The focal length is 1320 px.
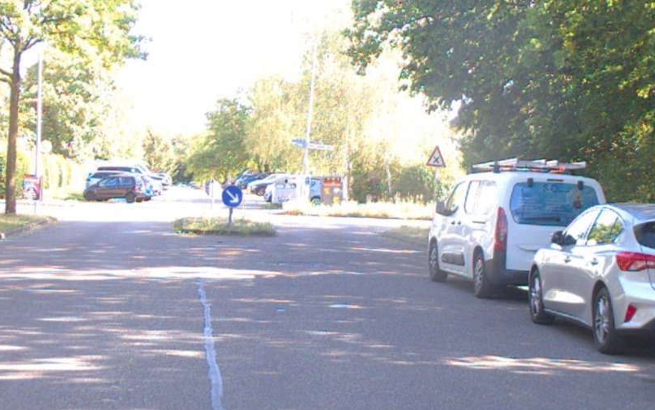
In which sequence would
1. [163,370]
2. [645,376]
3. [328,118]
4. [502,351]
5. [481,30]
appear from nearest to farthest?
[163,370]
[645,376]
[502,351]
[481,30]
[328,118]

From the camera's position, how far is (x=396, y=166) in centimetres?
7053

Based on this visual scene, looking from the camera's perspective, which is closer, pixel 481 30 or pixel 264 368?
pixel 264 368

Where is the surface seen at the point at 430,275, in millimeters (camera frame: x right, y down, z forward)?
(1789, 1166, 23102)

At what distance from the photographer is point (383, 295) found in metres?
18.5

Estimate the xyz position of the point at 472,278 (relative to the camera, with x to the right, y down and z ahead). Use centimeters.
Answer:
(220, 107, 2012)

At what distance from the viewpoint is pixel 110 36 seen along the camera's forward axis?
131ft

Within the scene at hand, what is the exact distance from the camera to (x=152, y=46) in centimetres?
4293

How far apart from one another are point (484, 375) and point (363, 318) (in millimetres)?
4187

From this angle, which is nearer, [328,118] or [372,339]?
[372,339]

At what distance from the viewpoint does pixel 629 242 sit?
13.0 meters

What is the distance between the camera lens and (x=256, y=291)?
18390 millimetres

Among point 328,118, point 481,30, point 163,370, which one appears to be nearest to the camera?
point 163,370

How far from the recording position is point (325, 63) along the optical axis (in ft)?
241

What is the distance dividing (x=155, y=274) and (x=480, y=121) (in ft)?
39.5

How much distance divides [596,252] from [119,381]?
568 centimetres

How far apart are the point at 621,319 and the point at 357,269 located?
1139 centimetres

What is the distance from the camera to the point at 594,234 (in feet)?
46.1

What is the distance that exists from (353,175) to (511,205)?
182ft

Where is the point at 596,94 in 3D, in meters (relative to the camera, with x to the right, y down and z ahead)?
(4.81, -1.89, 23.73)

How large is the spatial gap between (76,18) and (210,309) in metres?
25.6

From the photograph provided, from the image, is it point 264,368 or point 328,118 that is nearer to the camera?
point 264,368

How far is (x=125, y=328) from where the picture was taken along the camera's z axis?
44.9 ft
